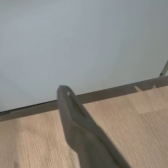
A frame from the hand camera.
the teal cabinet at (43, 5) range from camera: 24.5 centimeters
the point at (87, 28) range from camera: 30.8 centimeters
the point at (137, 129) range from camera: 52.6 centimeters
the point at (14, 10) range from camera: 23.4 centimeters
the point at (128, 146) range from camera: 49.8 centimeters
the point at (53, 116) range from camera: 51.7 centimeters
